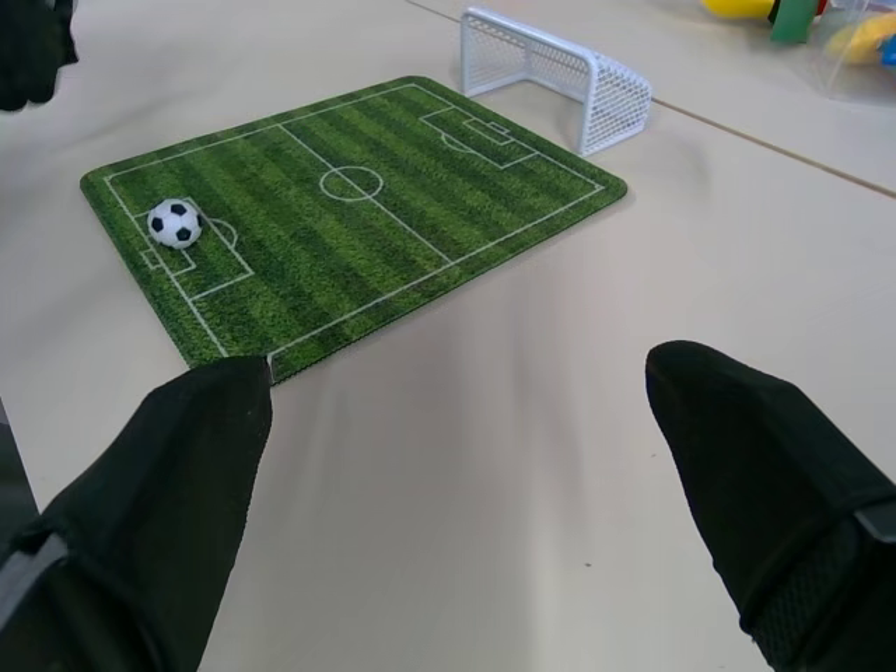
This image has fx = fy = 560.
**how far away is the goal from the camera in this shot
Give it in mm. Leave out the unit.**
385

**how far away is the mat from the camera in this shot
Give it in mm. Leave out the unit.**
279

**how far away is the ball from the camera in this shot
Give it in mm. Leave out the unit.**
250

**gripper aperture needed for the ball (mm)? Leave out the unit.**
22

